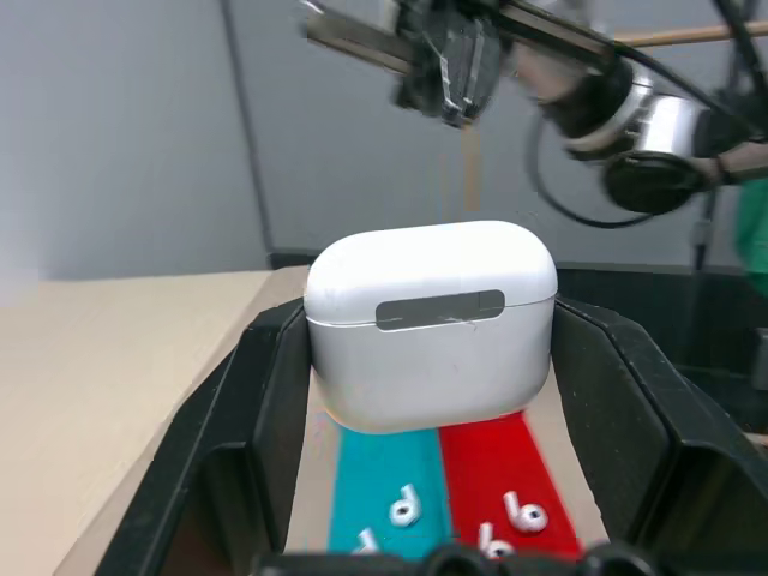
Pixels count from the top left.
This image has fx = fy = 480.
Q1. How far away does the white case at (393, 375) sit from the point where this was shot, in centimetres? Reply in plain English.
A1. In camera coordinates, the white case at (393, 375) has a depth of 9.1 cm.

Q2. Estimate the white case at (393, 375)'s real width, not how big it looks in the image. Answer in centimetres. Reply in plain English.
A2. Width-wise, the white case at (393, 375) comes in at 4.7 cm.

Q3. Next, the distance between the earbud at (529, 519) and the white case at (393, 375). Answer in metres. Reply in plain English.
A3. The earbud at (529, 519) and the white case at (393, 375) are 0.235 m apart.

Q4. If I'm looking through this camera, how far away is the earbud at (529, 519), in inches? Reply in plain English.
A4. The camera is separated from the earbud at (529, 519) by 10.8 in.

